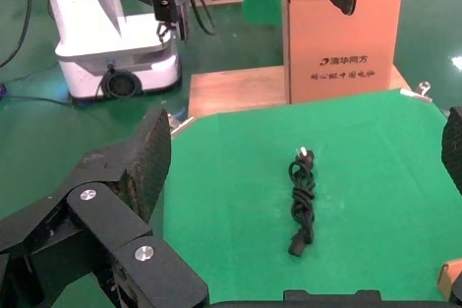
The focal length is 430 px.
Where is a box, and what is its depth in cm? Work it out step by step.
Pixel: (338, 45)
Opposite edges: (283, 20), (398, 17)
Size in the image = √((398 − 283)² + (20 − 17)²) = 115 px
Actual size ≈ 41.2 cm
Distance = focal length × actual size / size in the image = 430 × 41.2 / 115 = 154.1 cm
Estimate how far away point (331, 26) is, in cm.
154.5
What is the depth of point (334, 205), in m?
0.74
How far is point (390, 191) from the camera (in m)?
0.76
